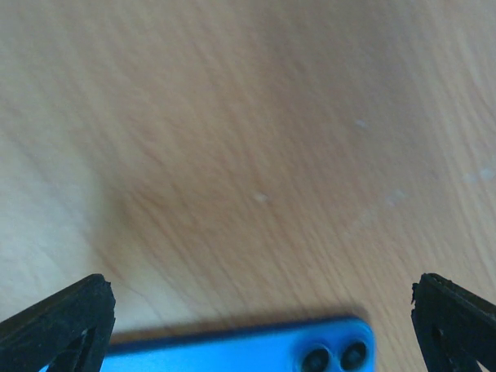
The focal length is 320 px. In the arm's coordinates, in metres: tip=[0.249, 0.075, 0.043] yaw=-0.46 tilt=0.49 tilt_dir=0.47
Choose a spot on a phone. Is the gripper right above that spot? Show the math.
Phone: at (338, 343)
Spot straight below the gripper: (235, 259)
Error right in the picture ~ 0.043 m
Error up in the picture ~ -0.039 m
Picture right, in the arm's axes = (cos(yaw), sin(yaw)) = (cos(-0.46), sin(-0.46)) = (0.896, -0.444)
Picture up, in the arm's axes = (-sin(yaw), cos(yaw)) = (0.444, 0.896)
Move = error right * picture right + error up * picture up = 0.043 * (0.896, -0.444) + (-0.039) * (0.444, 0.896) = (0.021, -0.054) m
New position = tip + move = (0.249, 0.075) + (0.021, -0.054) = (0.270, 0.021) m
Distance to move = sqrt(0.021**2 + (-0.054)**2) = 0.058 m
Lined up (within 0.02 m)? 0.058 >= 0.02, so no
